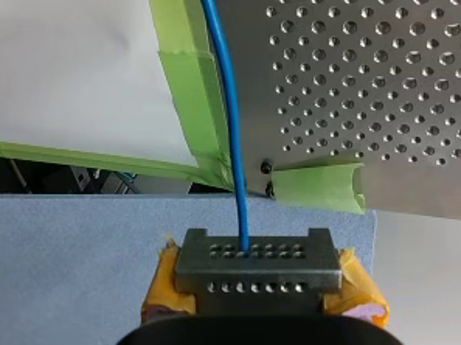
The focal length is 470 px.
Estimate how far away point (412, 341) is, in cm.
81.6
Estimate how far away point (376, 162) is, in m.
0.379
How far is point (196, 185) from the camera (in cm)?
50.0
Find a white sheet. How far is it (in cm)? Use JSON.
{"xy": [56, 61], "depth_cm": 40.0}
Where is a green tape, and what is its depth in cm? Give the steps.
Position in the image: (323, 187)
Endpoints: (275, 195), (360, 188)
Size in the image = √((360 − 275)² + (195 − 188)²) = 85 px
Physical size ≈ 7.7 cm
Depth = focal length × physical size ÷ size in the image = 470 × 7.7 ÷ 85 = 42.6 cm
